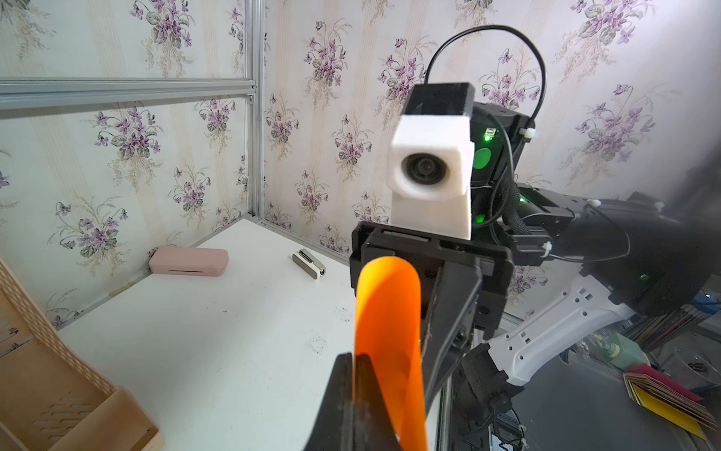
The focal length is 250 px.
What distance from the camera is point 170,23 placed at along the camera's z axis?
516 millimetres

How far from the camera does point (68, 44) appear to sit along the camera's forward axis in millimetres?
396

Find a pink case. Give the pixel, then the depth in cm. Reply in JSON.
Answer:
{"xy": [189, 261], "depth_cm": 62.9}

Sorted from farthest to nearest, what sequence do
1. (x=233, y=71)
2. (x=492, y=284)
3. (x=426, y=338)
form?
(x=233, y=71) > (x=492, y=284) > (x=426, y=338)

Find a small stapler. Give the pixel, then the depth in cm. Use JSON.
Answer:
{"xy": [308, 263], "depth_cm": 71.6}

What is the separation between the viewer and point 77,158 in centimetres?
45.0

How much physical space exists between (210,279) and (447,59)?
0.748 meters

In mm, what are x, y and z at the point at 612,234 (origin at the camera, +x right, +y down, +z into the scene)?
(243, 11, 239)

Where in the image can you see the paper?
(390, 323)

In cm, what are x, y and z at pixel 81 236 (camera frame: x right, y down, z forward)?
(-53.5, 2.7, 49.2)

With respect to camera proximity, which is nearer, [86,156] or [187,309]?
[86,156]

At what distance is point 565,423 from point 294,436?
21.76 inches

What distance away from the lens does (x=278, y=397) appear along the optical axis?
1.500 feet

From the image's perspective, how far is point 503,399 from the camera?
429mm

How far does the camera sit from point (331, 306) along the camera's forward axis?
642 millimetres

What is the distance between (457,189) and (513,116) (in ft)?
0.397

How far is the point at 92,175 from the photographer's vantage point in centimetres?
47.7

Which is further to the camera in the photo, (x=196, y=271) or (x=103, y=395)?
(x=196, y=271)

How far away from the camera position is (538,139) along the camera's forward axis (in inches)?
22.35

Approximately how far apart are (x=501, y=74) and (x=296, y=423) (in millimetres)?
761
